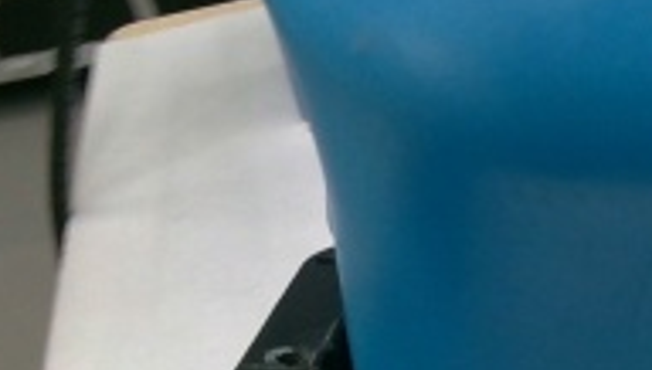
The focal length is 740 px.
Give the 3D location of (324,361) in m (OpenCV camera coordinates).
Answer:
(0.000, 0.019, 0.078)

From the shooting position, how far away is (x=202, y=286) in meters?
0.371

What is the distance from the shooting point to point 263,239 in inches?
15.41

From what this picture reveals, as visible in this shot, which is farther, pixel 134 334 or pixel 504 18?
pixel 134 334

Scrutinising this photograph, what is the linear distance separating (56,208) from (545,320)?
42.4 centimetres

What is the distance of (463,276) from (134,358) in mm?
312

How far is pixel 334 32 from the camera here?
0.153 ft

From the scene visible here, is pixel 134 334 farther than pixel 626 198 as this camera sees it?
Yes

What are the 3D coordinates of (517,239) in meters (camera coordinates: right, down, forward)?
(0.013, 0.004, 0.047)

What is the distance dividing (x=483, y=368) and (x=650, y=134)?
0.081 ft

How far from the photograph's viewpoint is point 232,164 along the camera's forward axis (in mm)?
459

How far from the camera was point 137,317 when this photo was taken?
0.364m

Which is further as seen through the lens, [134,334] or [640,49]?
[134,334]

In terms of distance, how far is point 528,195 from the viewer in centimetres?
4.5

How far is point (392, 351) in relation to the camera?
6.3 centimetres

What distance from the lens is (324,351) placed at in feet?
0.258

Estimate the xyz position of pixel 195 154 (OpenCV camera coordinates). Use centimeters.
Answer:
(-7.6, -1.7, 47.8)

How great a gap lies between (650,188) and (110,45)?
64.7 cm

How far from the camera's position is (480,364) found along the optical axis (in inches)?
2.20

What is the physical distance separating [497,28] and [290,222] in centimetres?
36.2
